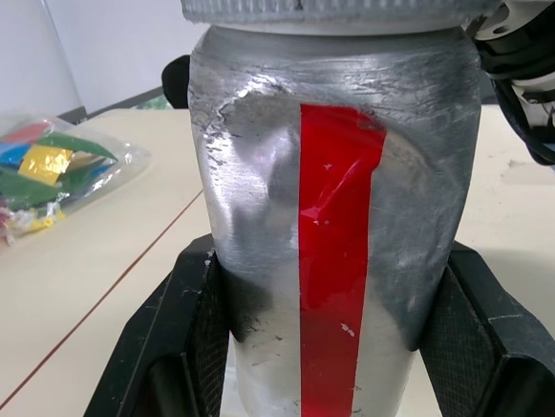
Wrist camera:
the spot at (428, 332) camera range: 7.9 centimetres.
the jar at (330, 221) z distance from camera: 6.0 centimetres.
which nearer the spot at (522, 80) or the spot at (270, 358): The spot at (270, 358).
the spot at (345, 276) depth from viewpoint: 6.4 centimetres.
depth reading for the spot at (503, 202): 32.7 centimetres.
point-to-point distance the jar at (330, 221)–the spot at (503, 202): 32.9 centimetres.
